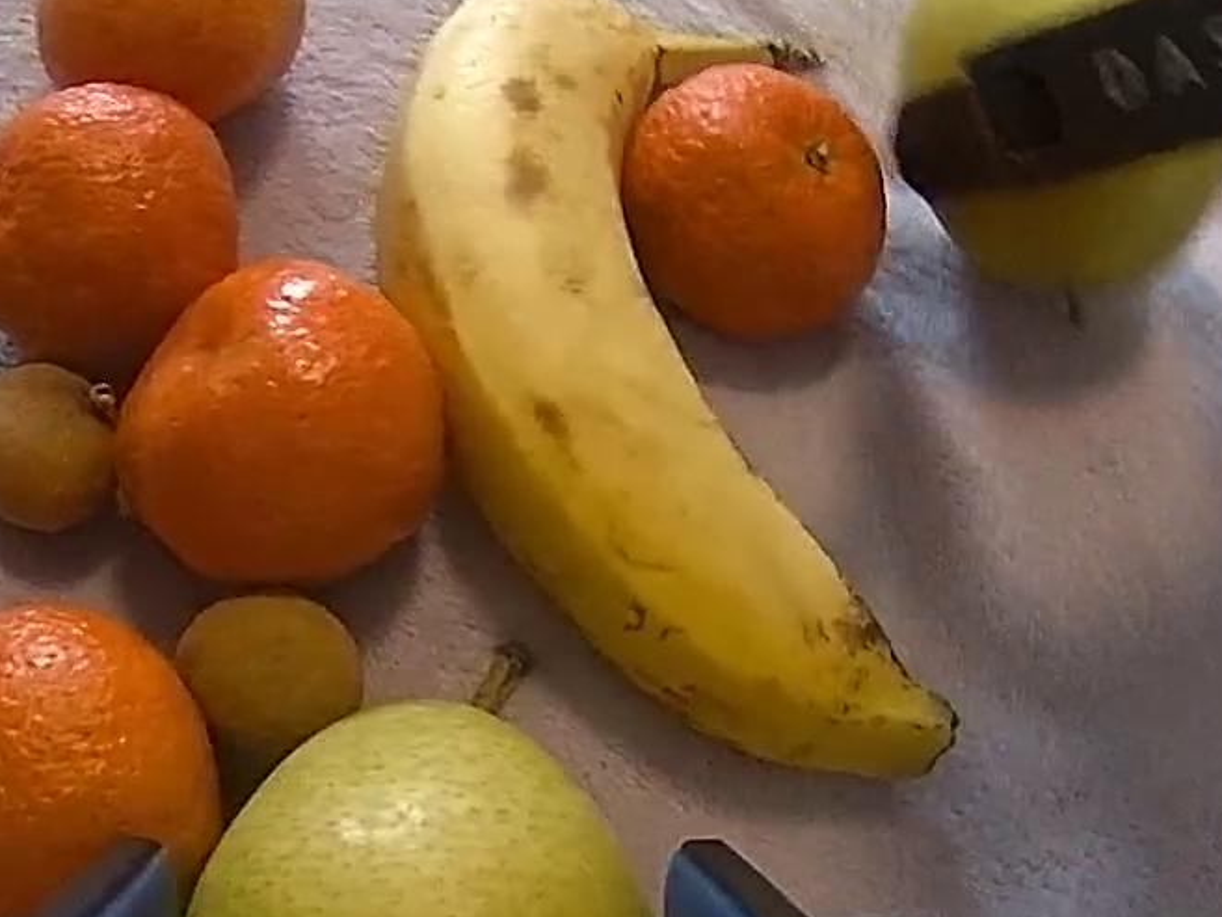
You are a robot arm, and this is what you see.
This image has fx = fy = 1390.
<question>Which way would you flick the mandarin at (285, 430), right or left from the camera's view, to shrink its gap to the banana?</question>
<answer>right</answer>
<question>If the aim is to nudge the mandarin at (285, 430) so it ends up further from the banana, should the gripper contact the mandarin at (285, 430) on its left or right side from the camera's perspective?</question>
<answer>right</answer>
